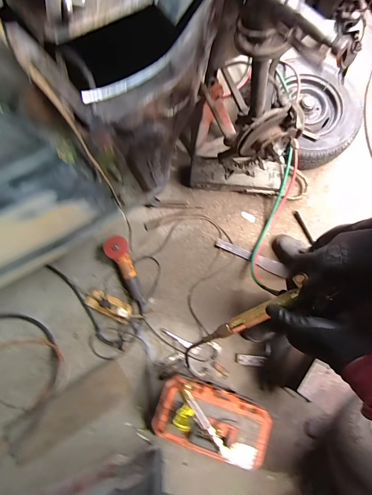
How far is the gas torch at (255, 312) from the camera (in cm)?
49.6
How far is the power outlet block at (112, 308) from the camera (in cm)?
116.8
